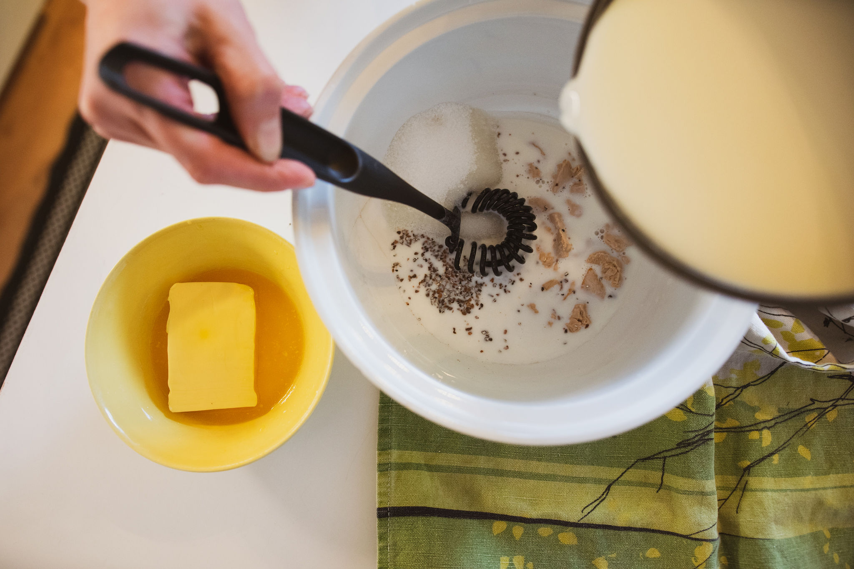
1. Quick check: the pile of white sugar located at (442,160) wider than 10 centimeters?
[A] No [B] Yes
[A] No
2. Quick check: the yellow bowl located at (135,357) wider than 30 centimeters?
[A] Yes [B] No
[B] No
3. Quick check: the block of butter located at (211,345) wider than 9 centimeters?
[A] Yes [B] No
[B] No
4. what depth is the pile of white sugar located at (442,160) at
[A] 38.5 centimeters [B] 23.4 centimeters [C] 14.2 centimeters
[A] 38.5 centimeters
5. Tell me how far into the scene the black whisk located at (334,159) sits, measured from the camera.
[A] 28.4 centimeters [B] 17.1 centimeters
[A] 28.4 centimeters
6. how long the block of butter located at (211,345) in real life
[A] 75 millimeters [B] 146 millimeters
[A] 75 millimeters
